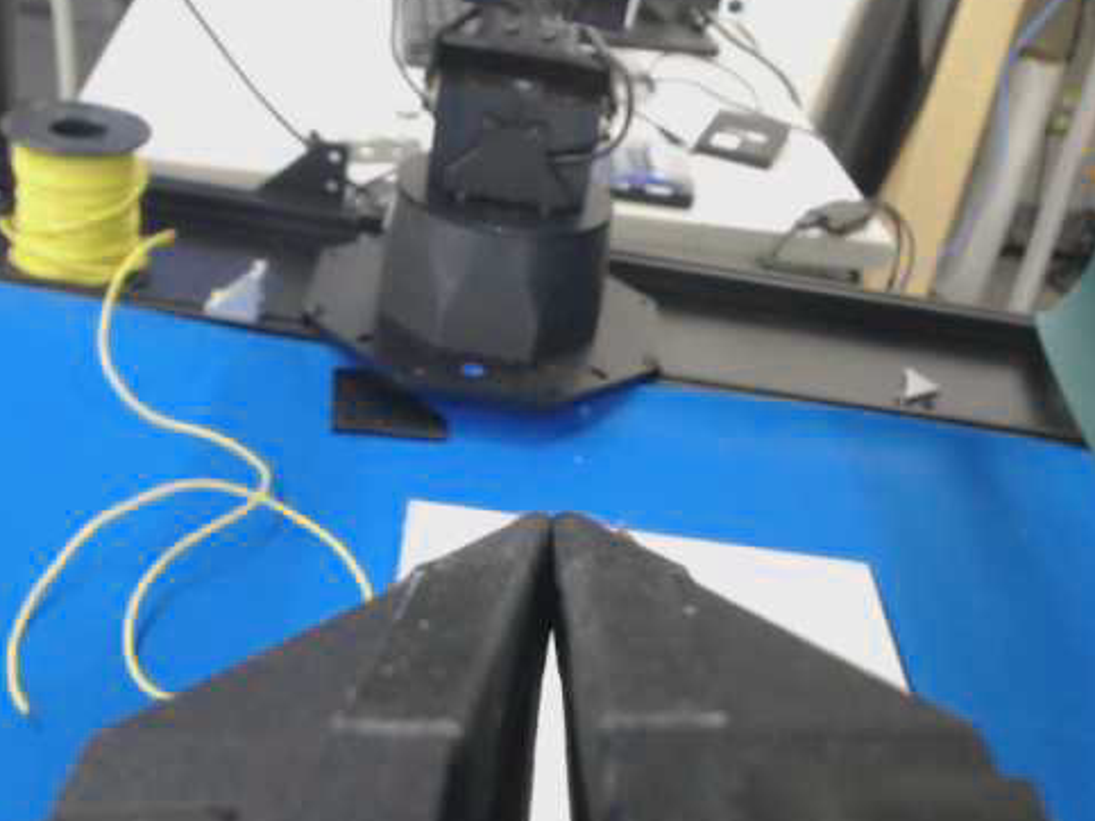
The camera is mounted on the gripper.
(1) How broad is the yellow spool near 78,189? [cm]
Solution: 6.4
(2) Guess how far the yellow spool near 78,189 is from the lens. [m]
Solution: 0.752
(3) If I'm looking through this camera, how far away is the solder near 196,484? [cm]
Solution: 62.5
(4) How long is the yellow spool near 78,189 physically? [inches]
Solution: 3.8
